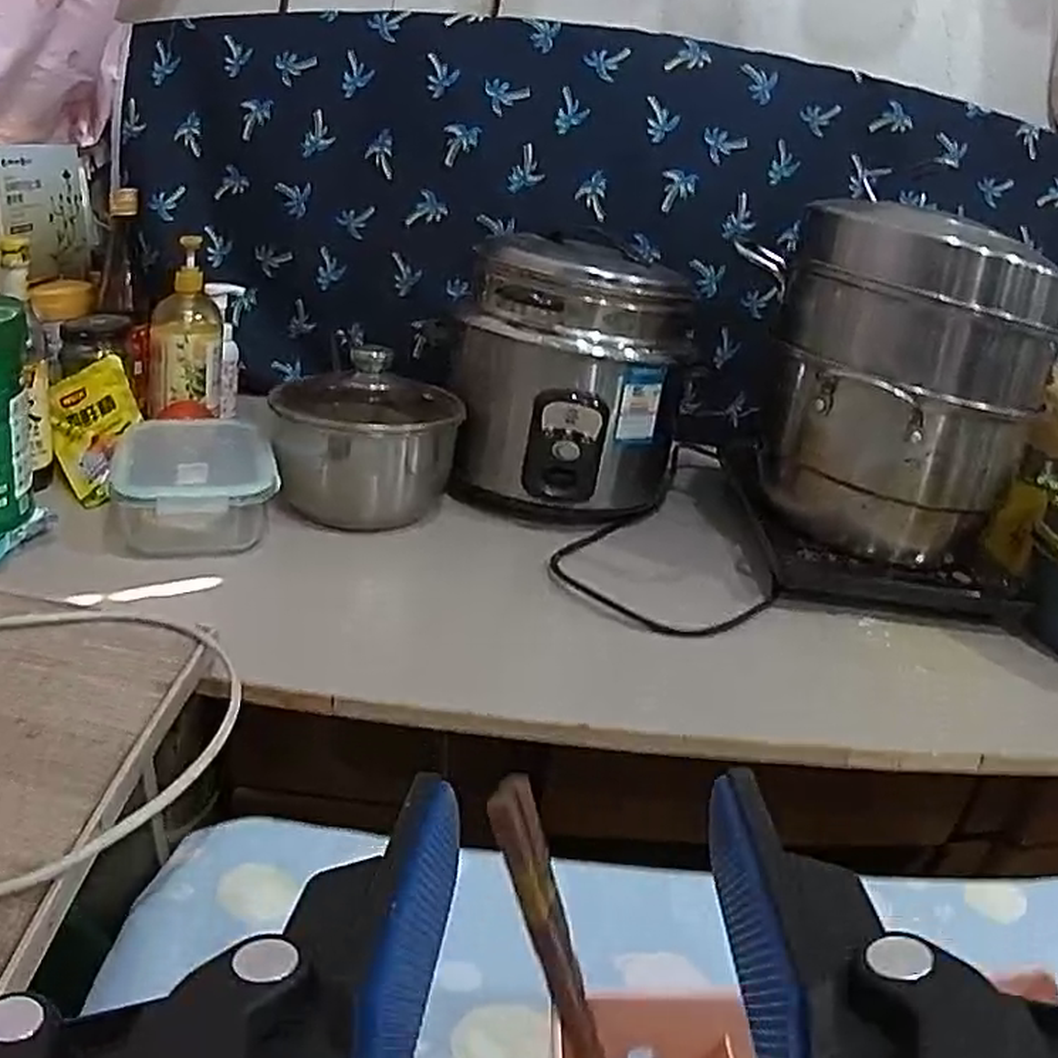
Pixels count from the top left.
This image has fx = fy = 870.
The displacement taking the steel steamer pot at (920,384) to the small pot at (367,448), expressed in the camera's left/right, up/down and forward/back, is 48.3cm left, 5.4cm down and 4.2cm forward.
direction to move the steel steamer pot at (920,384) to reach the rice cooker, left or right: left
